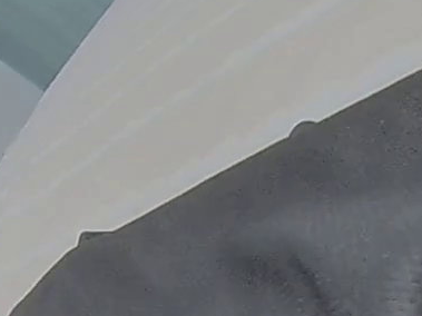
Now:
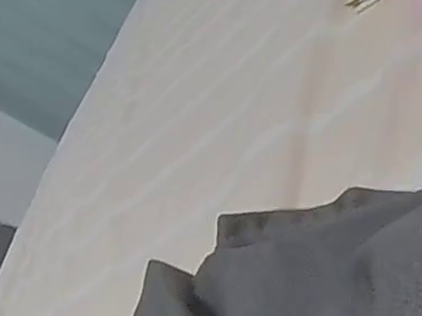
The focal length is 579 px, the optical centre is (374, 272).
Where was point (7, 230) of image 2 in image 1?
out of view
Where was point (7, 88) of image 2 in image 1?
[1, 28]
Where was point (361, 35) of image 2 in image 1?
out of view
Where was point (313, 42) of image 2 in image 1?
out of view
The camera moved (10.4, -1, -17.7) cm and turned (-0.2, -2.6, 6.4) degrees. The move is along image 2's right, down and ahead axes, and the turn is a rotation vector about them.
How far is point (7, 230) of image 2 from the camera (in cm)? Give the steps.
In image 1: out of view, so can't triangulate
Estimated depth ≈ 227.5 cm
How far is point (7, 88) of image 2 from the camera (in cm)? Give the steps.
In image 1: (1, 28)
Lens distortion: too large to triangulate
Estimated depth ≈ 219.2 cm
